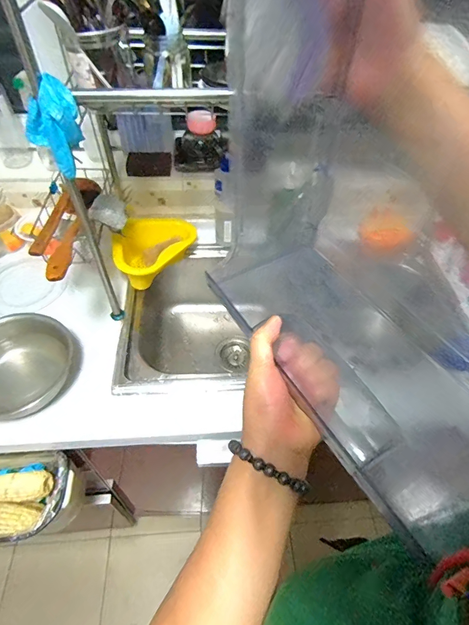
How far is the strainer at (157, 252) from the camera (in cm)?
87.8
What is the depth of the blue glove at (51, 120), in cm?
48.6
